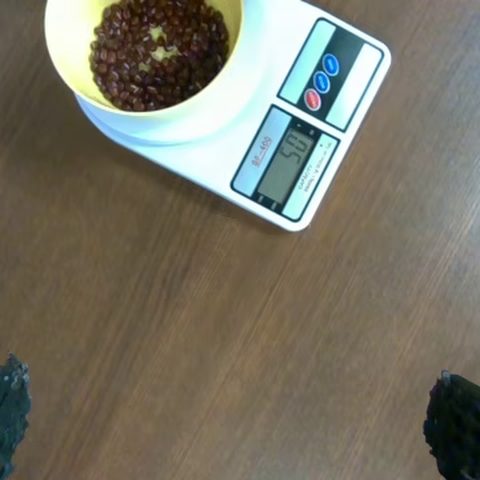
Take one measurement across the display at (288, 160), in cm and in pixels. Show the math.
True size ≈ 5.1 cm
Endpoints: (270, 197), (302, 134)
Size in pixels = sqrt((302 - 270)^2 + (197 - 134)^2) = 71 px
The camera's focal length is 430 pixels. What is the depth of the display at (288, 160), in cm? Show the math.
Depth = focal length * true size / size in pixels = 430 * 5.1 / 71 = 30.9 cm
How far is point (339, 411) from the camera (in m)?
0.31
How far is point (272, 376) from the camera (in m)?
0.31
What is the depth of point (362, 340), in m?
0.31
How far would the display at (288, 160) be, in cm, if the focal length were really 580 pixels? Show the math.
Depth = focal length * true size / size in pixels = 580 * 5.1 / 71 = 41.7 cm
